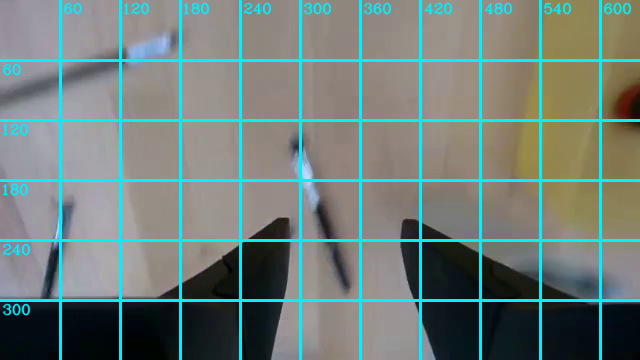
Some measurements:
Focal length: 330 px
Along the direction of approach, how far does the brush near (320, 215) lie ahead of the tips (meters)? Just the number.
0.123
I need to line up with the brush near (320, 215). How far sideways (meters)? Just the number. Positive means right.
-0.009
